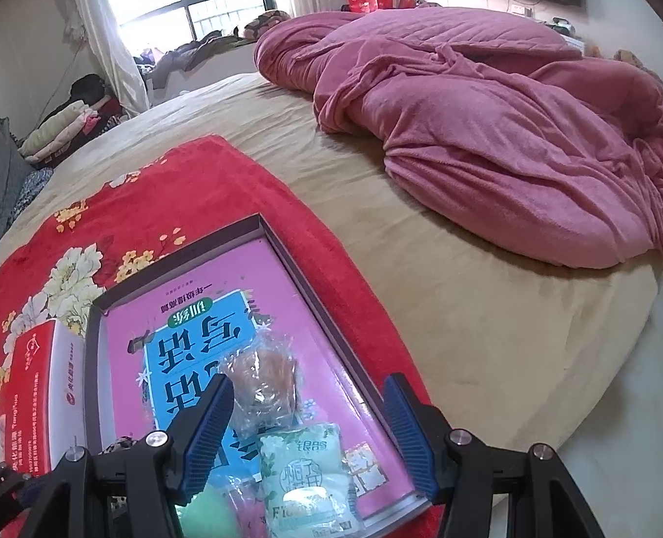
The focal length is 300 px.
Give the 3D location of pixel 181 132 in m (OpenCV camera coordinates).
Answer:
(-0.433, -0.421, 0.748)

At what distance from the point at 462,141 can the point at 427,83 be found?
0.097m

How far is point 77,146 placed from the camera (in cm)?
119.8

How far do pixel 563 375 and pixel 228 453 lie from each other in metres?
0.278

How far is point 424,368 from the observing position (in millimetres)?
211

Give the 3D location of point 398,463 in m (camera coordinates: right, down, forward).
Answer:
(0.045, 0.122, 0.158)

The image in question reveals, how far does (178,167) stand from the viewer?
20.15 inches

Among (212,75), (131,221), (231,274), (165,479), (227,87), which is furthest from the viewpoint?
(212,75)

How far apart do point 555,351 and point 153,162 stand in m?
0.783

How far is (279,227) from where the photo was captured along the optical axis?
0.325 m

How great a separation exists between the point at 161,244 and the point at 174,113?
983mm

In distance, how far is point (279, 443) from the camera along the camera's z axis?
0.152 m

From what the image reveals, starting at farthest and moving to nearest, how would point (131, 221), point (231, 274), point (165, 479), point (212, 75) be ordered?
point (212, 75), point (131, 221), point (231, 274), point (165, 479)

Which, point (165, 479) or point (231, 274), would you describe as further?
point (231, 274)

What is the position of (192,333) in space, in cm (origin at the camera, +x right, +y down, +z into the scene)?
(-12.7, 5.7, 24.7)

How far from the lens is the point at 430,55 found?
0.350 m

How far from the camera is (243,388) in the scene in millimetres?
168

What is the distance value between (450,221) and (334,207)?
13.8 centimetres

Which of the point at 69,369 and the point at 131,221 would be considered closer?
the point at 69,369

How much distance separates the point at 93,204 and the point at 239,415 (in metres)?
0.603

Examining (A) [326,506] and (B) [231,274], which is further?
(B) [231,274]

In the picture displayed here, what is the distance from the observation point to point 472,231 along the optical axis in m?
0.294

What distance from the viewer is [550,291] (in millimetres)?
244
